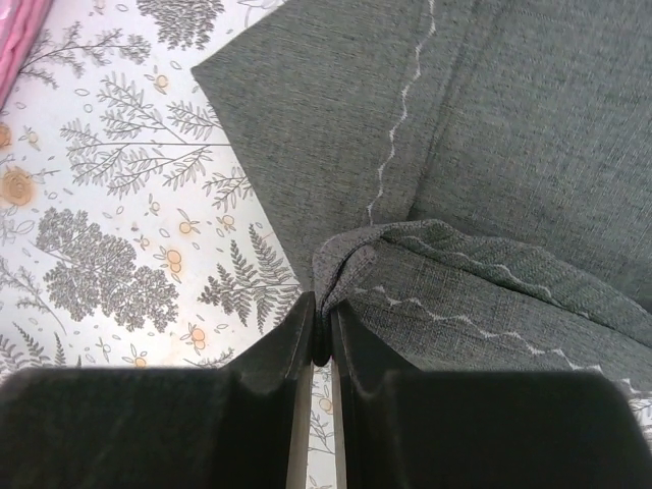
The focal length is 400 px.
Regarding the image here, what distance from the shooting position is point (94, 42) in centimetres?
26.5

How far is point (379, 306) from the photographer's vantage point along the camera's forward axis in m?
0.20

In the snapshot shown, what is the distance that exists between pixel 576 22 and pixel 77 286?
0.37 metres

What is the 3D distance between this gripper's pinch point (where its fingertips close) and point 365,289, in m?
0.06

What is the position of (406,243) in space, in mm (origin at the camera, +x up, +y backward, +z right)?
(2, -192, 39)

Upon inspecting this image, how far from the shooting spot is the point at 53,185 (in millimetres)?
297

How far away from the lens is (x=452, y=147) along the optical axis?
225 millimetres

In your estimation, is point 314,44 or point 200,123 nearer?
point 314,44

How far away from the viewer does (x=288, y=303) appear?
0.13m

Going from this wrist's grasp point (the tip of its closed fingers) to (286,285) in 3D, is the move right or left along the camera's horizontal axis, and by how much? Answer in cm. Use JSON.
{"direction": "left", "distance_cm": 2.5}

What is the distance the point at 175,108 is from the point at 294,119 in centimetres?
8.4

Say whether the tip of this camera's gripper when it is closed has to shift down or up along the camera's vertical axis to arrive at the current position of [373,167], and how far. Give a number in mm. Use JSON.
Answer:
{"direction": "up", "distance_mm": 67}

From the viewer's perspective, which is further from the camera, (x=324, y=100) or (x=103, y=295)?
(x=103, y=295)

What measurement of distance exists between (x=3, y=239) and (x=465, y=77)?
0.36 metres

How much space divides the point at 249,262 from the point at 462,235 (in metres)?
0.14

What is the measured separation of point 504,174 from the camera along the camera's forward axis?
221 millimetres

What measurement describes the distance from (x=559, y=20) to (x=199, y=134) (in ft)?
0.70

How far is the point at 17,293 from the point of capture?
1.078ft

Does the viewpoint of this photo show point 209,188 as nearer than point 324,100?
No

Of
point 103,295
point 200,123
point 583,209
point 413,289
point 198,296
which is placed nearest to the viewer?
point 413,289

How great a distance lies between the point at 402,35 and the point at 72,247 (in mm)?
277

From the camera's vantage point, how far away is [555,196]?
217 mm

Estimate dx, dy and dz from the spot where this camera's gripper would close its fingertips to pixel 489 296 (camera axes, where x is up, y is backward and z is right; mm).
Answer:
(-3, -37, 77)

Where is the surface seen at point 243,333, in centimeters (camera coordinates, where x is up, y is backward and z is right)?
(-6.0, -28.5, -5.9)

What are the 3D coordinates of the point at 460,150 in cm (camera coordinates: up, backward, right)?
(5.5, -22.4, 7.6)

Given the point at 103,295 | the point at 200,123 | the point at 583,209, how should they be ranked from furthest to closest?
the point at 103,295, the point at 200,123, the point at 583,209

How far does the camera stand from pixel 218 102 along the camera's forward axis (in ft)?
0.80
